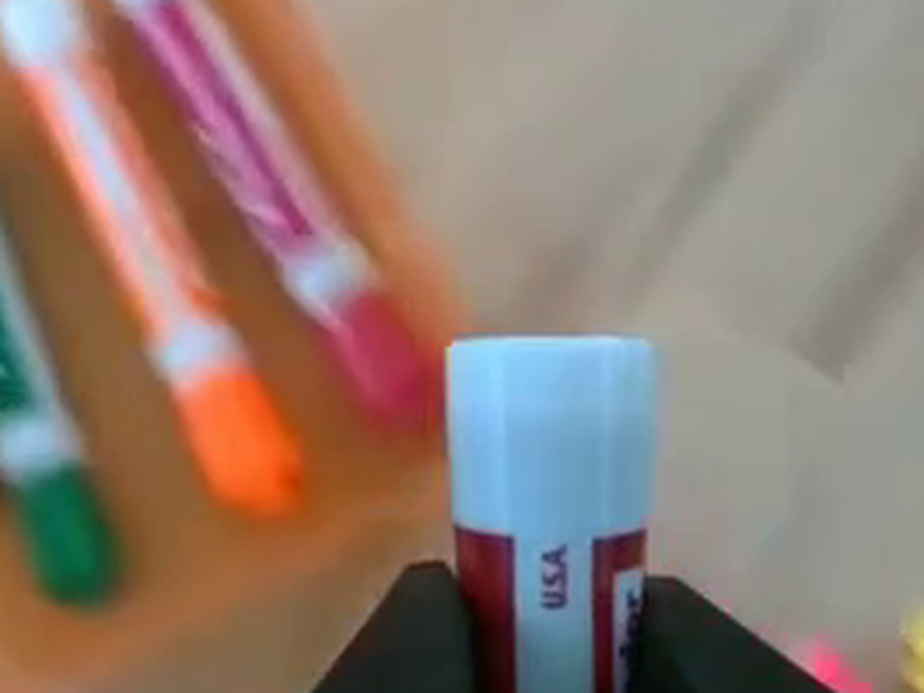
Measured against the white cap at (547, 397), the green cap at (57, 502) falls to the left in the image.
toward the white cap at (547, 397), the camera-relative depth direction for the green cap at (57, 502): closer
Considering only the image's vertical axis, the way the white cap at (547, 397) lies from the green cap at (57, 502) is up.
